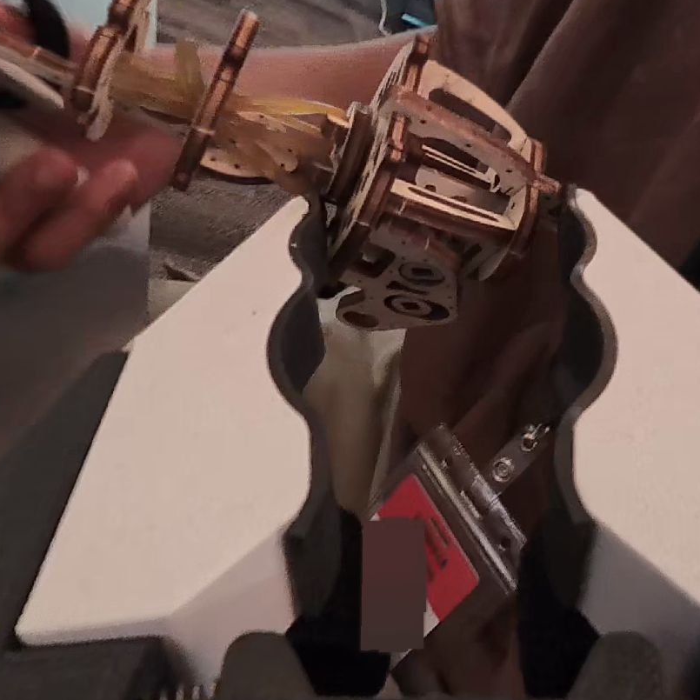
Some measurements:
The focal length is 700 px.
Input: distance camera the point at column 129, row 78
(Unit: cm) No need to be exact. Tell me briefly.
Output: 13 centimetres.
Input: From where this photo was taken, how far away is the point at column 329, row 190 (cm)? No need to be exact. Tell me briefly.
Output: Looks like 13 centimetres.
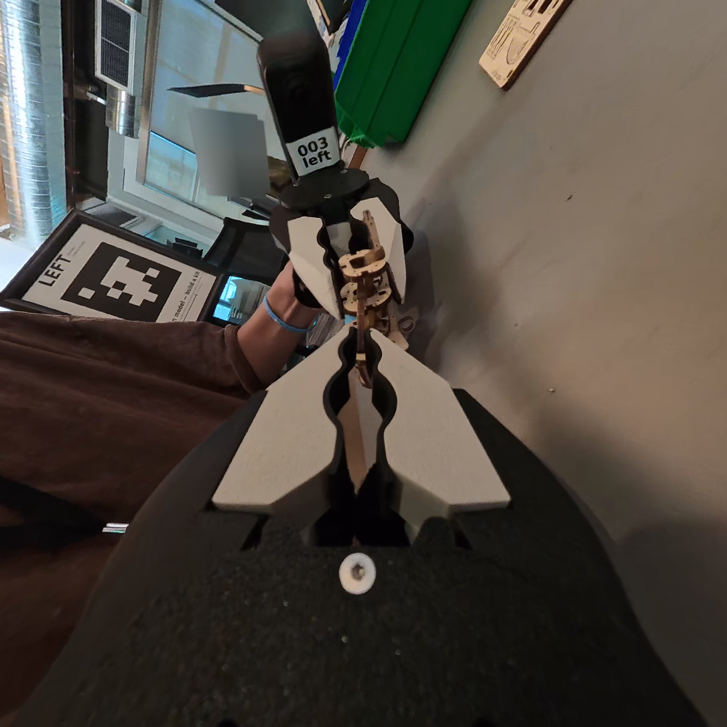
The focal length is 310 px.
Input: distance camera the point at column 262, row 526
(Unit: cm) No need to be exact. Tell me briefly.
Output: 6 centimetres.
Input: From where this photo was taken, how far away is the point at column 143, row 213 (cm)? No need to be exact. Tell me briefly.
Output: Looks like 437 centimetres.
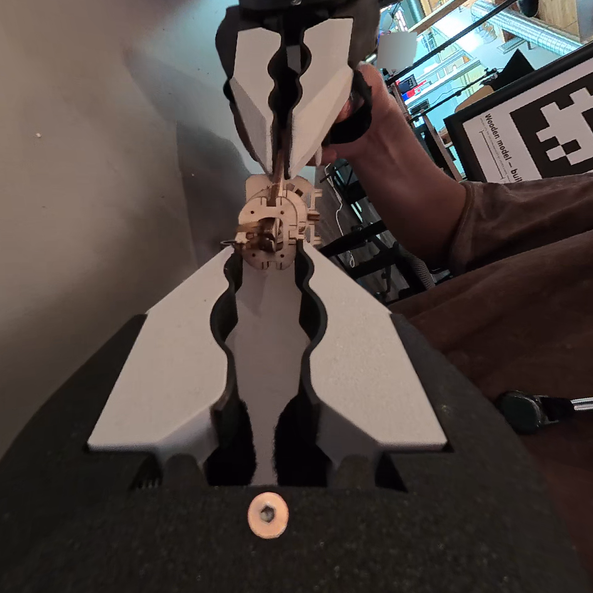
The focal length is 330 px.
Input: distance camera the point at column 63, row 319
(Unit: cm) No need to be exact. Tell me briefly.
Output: 11 centimetres.
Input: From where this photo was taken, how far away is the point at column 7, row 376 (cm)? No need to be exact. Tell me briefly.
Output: Looks like 9 centimetres.
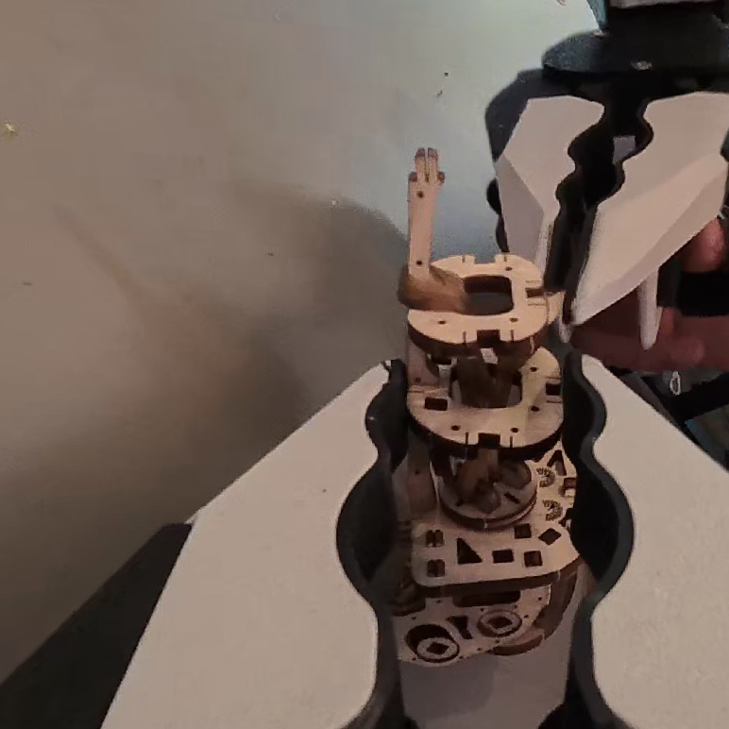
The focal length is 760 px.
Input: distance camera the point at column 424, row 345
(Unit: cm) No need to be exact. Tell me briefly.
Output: 13 centimetres.
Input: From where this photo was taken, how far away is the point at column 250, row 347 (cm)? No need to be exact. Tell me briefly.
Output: Looks like 18 centimetres.
